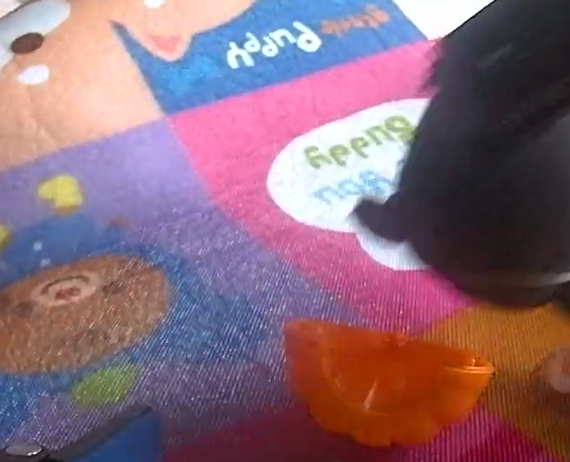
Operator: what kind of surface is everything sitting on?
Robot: it's a colorful mat or cloth printed with cartoon characters and words.
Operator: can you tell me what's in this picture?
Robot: a translucent orange plastic piece lies on a bright cartoon-print mat, with a blurry black object at the right and part of something blue and dark at the bottom left.
Operator: From the camera, how far is the point at (146, 185)? (Unit: inches) Leave out the unit.
Robot: 12.8
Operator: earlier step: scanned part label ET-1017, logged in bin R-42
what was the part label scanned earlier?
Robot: the part label scanned was ET-1017.
Operator: What's the camera depth reading for the ridged orange plastic shell seen at (382, 381)? (Unit: inches) Leave out the unit.
Robot: 6.8
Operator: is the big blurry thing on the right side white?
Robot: no, it's black.
Operator: What is the distance between the ridged orange plastic shell seen at (382, 381) and the point at (152, 98), measured point to point? (Unit: inches) Leave out the unit.
Robot: 9.5
